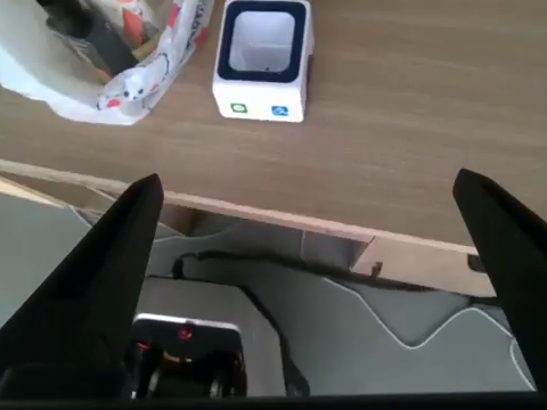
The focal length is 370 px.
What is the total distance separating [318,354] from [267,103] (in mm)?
832

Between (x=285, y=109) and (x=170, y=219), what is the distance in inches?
27.93

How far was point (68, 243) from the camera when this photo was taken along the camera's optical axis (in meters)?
1.22

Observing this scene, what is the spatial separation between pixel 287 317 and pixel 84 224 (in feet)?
2.38

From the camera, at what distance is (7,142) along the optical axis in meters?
0.46

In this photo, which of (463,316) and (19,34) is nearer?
(19,34)

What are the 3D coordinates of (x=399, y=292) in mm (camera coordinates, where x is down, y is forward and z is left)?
(245, 1046, -355)

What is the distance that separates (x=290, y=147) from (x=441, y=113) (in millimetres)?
169

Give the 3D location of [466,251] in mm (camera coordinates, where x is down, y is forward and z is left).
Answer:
(46, 373, -195)

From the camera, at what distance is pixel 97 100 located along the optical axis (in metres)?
0.39

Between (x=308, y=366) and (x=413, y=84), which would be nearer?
(x=413, y=84)

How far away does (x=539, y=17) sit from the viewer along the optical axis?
42.1 centimetres

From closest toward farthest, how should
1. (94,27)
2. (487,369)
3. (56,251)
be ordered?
1. (94,27)
2. (487,369)
3. (56,251)

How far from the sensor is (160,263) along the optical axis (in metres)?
1.14

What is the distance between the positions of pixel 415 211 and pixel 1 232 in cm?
138.3

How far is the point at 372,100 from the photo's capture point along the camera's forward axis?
1.366 ft

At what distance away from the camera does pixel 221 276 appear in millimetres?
1110

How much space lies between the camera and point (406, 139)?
15.69 inches

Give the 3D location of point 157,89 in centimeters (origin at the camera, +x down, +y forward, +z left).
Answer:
(-13.4, 43.2, 13.3)

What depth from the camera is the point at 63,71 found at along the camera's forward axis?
0.39m

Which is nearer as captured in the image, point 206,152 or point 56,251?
point 206,152

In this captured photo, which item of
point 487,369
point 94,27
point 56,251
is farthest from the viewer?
point 56,251

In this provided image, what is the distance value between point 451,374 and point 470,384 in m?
0.05
